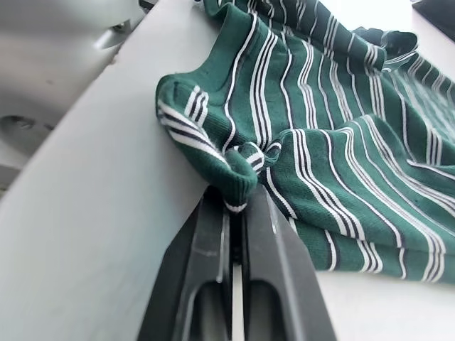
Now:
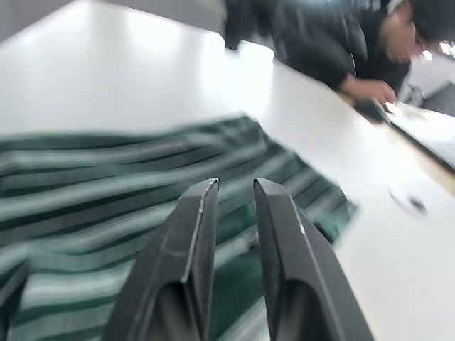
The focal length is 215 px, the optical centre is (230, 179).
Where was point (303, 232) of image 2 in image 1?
on the gripper
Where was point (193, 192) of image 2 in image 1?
moved
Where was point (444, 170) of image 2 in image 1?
out of view
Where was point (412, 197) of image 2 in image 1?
out of view
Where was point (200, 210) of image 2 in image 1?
moved
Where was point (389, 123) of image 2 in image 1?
out of view
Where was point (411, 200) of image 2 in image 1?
out of view
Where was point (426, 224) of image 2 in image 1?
out of view
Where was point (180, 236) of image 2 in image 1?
on the gripper
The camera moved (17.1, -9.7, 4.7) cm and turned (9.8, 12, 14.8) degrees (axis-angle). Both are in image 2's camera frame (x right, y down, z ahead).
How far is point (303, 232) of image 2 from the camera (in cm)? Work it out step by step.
Match in image 1: it moves with the camera, so can't triangulate
Depth by eye: about 6.2 cm
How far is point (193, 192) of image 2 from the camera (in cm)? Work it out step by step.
Match in image 1: it moved, so can't triangulate
Depth by eye: about 7.8 cm
